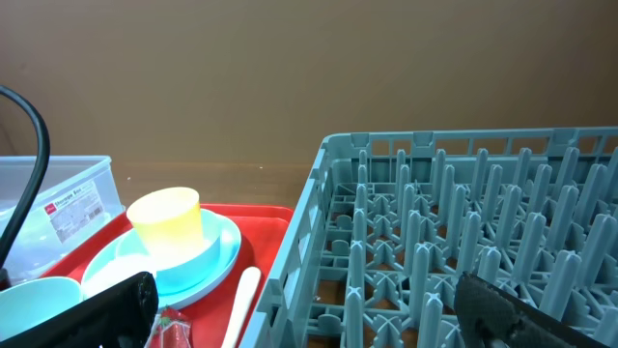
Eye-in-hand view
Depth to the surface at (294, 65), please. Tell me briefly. The distance between the lens and the surface at (294, 65) is 0.601 metres.
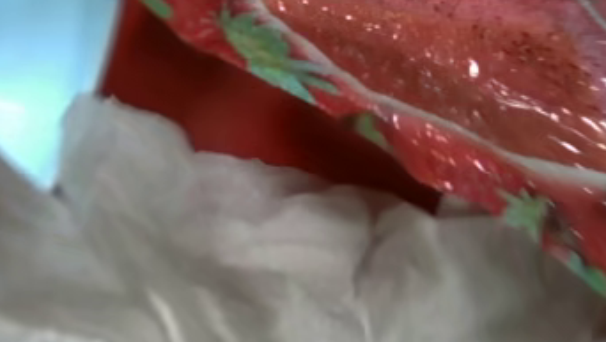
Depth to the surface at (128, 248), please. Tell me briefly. The distance between the lens and the surface at (128, 248) is 0.095 metres.
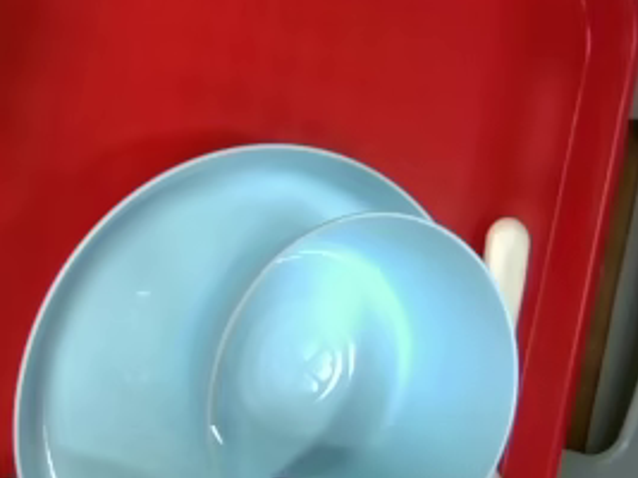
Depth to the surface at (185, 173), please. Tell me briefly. The distance between the lens and the surface at (185, 173) is 0.255 metres.
